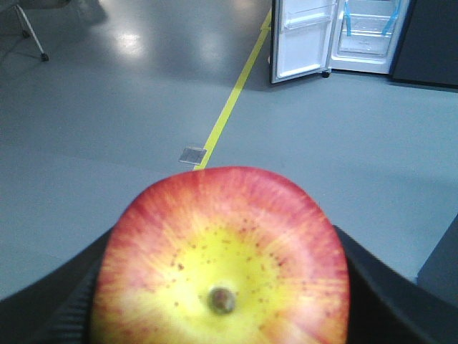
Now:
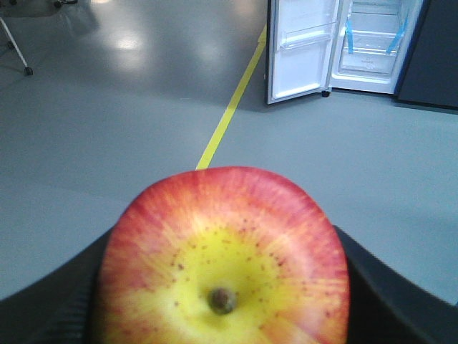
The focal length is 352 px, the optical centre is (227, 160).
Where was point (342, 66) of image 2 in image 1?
[341, 48]
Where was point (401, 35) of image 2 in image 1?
[395, 18]
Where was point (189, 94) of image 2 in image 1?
[198, 76]
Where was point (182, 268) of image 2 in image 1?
moved
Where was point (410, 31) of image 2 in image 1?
[402, 14]
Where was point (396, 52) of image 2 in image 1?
[390, 34]
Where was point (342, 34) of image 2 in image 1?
[341, 17]
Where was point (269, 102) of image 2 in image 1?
[273, 81]
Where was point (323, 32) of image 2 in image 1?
[324, 14]
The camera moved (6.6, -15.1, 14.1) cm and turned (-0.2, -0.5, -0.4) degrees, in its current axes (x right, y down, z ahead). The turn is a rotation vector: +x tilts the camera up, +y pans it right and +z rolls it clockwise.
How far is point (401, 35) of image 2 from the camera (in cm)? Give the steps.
In image 1: (395, 18)
Lens distortion: small
With the camera's turn undone = (395, 18) rotated by (0.2, 0.5, 0.4) degrees = (400, 17)
Shift in y = 17 - 35 = -18 px
Pixels from centre = 17 - 160 = -143 px
Depth = (focal length · move down - pixels from centre · move ahead) / shift = (352 · (-15.1) - (-143) · 14.1) / (-18) = (-5315.2 - (-2016.3)) / (-18) = -3298.9 / (-18) = 183.3 cm
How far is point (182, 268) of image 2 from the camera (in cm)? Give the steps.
In image 1: it moved, so can't triangulate
Depth ≈ 8.6 cm
